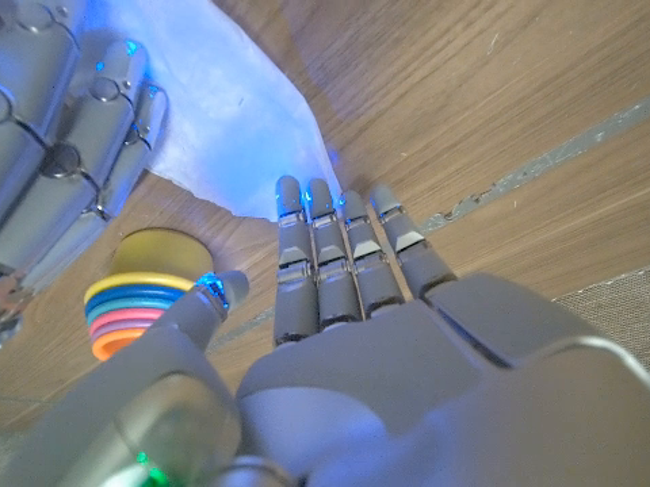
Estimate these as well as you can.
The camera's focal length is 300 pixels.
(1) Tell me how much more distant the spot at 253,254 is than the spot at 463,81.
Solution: approximately 9.2 cm
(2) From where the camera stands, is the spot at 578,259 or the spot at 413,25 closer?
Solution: the spot at 413,25
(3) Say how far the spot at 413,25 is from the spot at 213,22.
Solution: approximately 8.8 cm
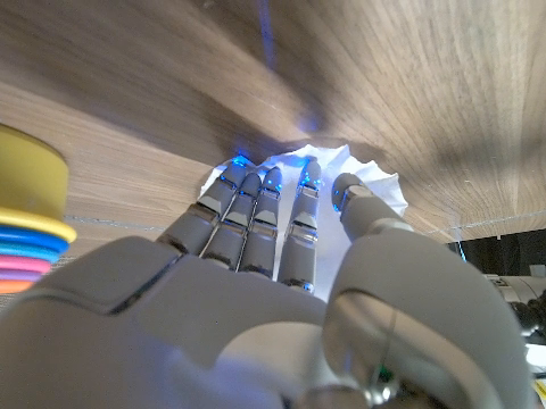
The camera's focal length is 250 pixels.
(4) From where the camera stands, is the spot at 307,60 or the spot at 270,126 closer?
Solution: the spot at 307,60
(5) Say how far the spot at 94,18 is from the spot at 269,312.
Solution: approximately 10.3 cm
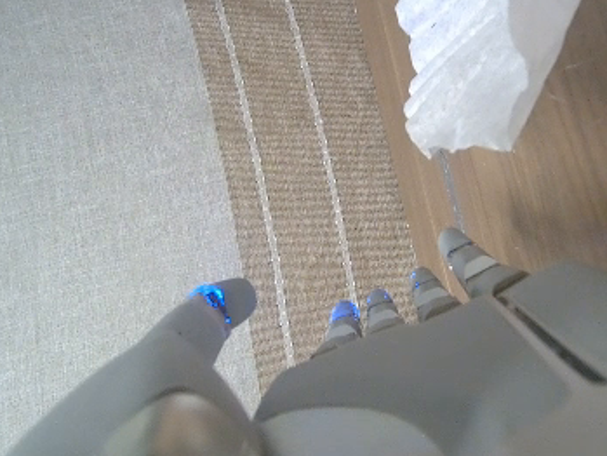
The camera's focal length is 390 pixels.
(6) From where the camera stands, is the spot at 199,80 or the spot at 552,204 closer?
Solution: the spot at 552,204
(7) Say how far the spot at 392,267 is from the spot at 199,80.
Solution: approximately 40.5 cm
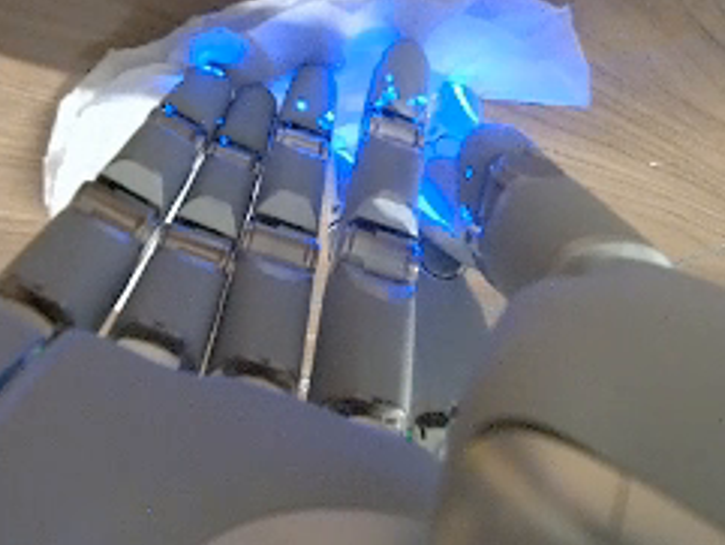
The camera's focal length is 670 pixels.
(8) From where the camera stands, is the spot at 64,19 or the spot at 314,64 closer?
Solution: the spot at 64,19
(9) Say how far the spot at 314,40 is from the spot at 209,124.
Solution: approximately 2.5 cm
